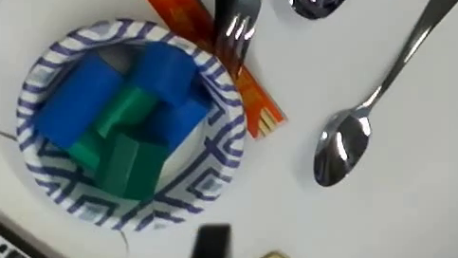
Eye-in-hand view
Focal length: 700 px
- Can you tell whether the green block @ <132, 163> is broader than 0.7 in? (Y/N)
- Y
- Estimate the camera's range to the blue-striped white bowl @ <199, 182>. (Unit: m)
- 0.500 m
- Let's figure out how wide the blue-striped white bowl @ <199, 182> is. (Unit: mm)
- 149 mm
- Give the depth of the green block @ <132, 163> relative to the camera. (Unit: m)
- 0.453 m
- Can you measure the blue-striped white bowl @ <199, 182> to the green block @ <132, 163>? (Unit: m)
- 0.062 m
